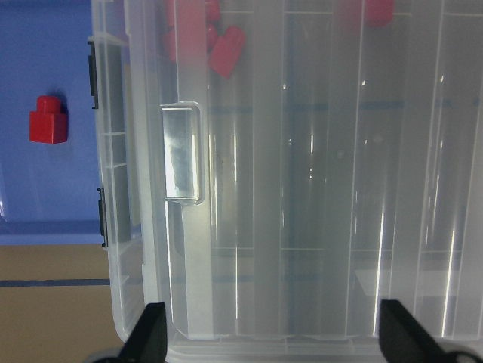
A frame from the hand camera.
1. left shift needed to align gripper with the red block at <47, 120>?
yes
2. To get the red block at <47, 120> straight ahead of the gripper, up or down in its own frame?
Up.
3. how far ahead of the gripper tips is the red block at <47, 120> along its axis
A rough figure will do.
Approx. 0.28m.
